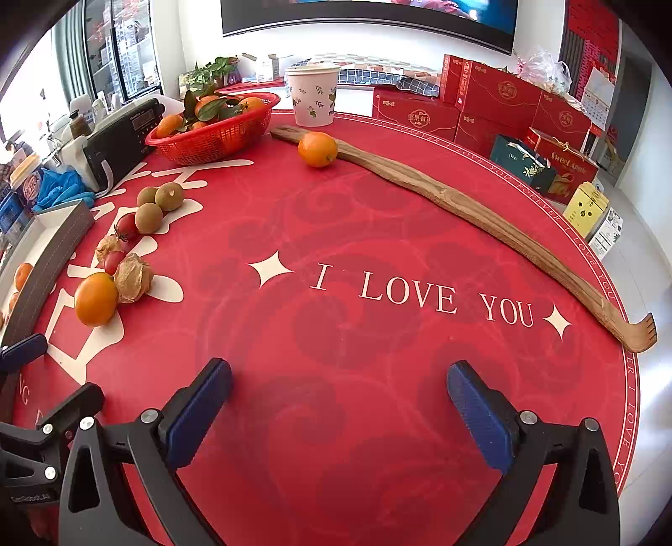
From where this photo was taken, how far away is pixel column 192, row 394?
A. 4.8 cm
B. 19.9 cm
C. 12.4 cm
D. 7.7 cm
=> D
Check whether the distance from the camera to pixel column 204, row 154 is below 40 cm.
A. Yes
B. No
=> A
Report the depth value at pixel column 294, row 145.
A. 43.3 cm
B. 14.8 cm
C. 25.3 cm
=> C
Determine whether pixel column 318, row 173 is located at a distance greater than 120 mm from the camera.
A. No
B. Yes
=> B
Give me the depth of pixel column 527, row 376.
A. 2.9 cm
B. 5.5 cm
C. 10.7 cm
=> C
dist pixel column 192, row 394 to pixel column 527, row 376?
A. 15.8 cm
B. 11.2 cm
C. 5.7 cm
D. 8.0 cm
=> A
